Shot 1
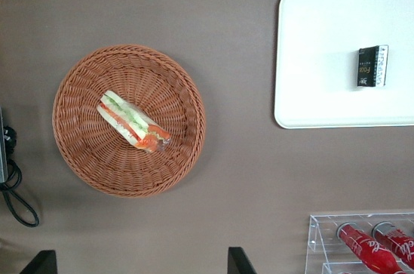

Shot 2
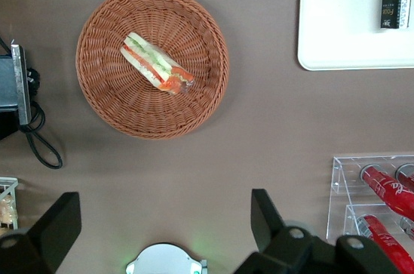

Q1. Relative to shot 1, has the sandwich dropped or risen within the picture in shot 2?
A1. risen

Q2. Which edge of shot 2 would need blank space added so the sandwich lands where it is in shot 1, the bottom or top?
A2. top

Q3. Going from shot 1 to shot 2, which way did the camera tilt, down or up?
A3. down

